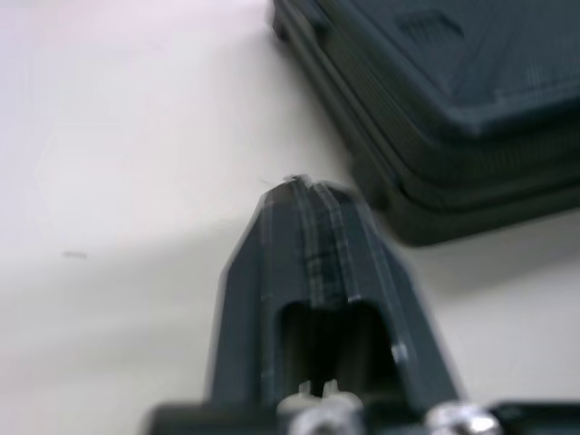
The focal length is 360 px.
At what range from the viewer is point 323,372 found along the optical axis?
6.4 centimetres

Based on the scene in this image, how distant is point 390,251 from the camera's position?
0.062 m

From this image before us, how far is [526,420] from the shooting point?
48 millimetres

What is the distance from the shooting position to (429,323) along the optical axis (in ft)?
0.192

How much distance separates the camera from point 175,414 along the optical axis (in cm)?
5.1

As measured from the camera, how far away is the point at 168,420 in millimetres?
49

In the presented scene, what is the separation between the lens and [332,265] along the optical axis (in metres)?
0.060

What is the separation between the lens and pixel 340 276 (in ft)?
0.194
